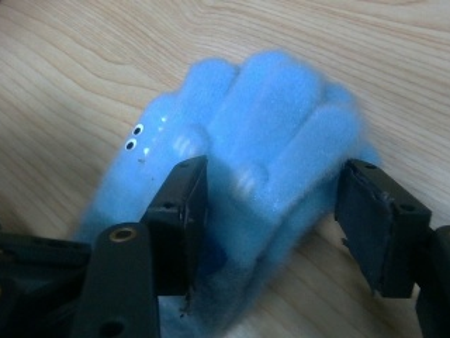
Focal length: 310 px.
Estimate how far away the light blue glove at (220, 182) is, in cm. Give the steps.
Actual size: about 6.6 cm
Edges: (142, 114), (292, 245)
Size in pixels = sqrt((292 - 142)^2 + (245 - 114)^2) = 199 px
Depth = focal length * actual size / size in pixels = 310 * 6.6 / 199 = 10.3 cm
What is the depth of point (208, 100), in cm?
11.3
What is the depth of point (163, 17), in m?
0.159
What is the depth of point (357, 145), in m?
0.087
